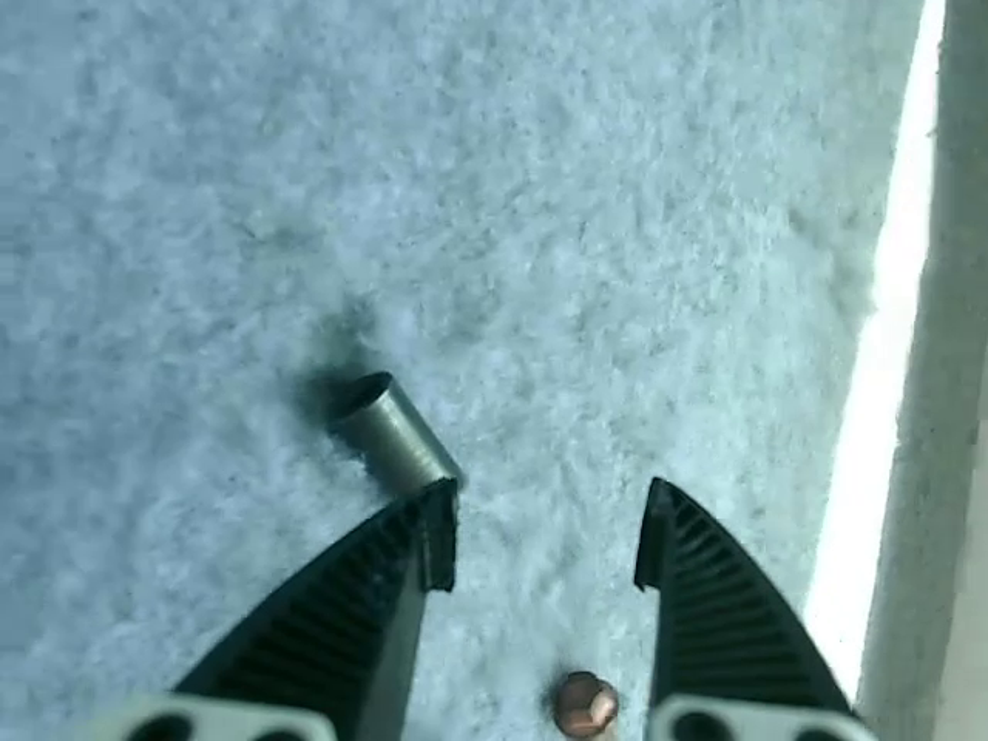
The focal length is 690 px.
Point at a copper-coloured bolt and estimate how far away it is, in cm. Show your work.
Location: (584, 703)
Opposite edges: (553, 704), (618, 704)
Size in the image = 618 - 553 = 65 px
Physical size ~ 1.9 cm
Depth = focal length * physical size / size in the image = 690 * 1.9 / 65 = 20.2 cm
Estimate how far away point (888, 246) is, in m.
0.339
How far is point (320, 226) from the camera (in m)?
0.160
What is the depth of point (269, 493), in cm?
15.6
